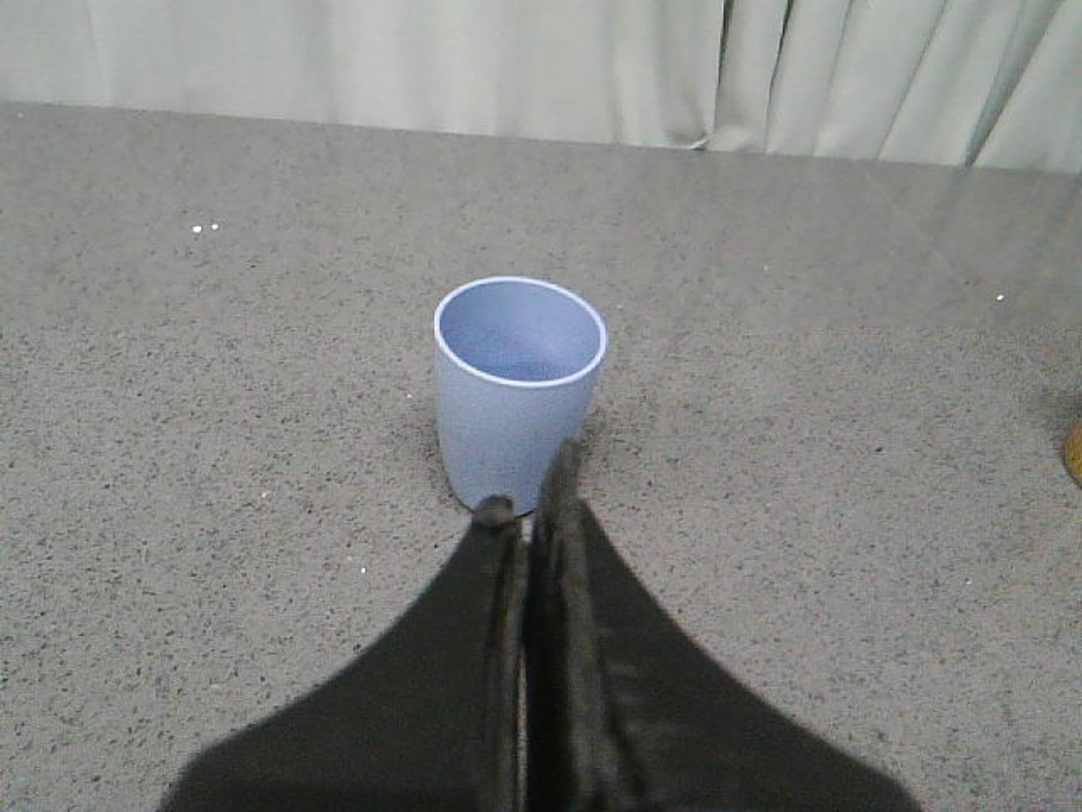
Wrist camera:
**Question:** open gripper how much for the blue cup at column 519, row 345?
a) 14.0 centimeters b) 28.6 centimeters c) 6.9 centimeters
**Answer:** c

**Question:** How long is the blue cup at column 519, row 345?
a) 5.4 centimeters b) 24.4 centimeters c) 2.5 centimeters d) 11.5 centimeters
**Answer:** d

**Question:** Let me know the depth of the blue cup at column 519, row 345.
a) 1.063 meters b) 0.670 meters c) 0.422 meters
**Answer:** c

